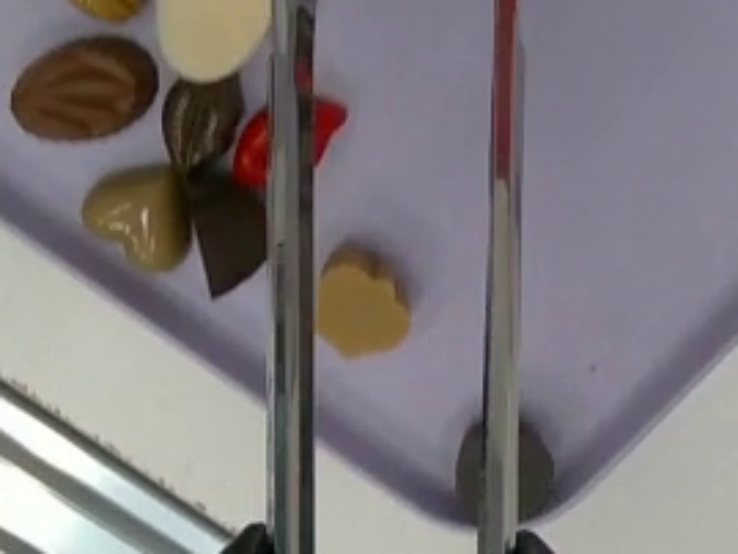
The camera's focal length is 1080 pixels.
- How far back from the lens is point (168, 75)? Use inches. Round it.
- About 11 in from the camera.
- Please estimate how far point (113, 462) lies from point (717, 382). Use inches. Round it.
- About 7 in.
- Point (717, 382) — depth? Use inches. Round it.
- Approximately 12 in.
- From the camera's point of view, which is nearer: point (113, 462) or point (621, 47)?
- That's point (621, 47).
- How far do you reckon point (168, 75) is from point (626, 451)? Use inches. Round it.
- 6 in or so.
- I'm wondering how far point (541, 215) is from point (621, 47). Use inches. Round it.
- 2 in
- From where this photo was taken, how far away is point (541, 215)? Use inches. Round it.
- Looks like 11 in.
- Is distance camera to point (626, 451) smaller than 6 in?
- nope
